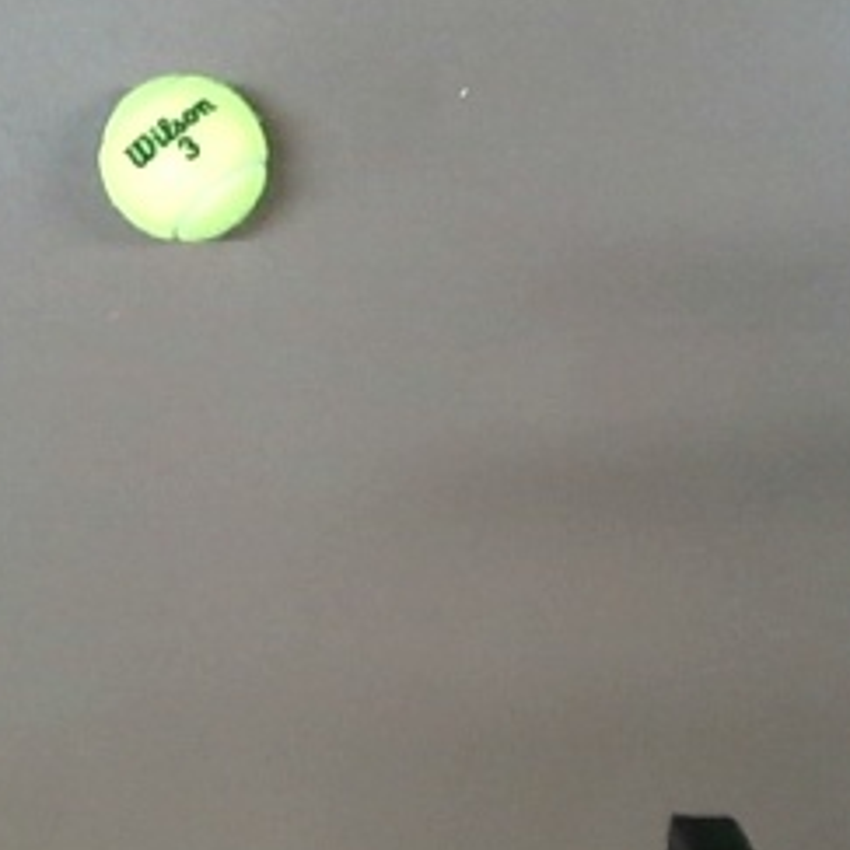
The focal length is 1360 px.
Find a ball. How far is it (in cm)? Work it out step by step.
Location: (183, 159)
Edges: (99, 159), (271, 159)
Apparent span = 271 - 99 = 172 px
Real span ≈ 6.9 cm
Depth = focal length × real span / apparent span = 1360 × 6.9 / 172 = 54.6 cm
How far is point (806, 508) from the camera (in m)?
0.63
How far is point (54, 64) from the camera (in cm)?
59.2
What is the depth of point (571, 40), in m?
0.59
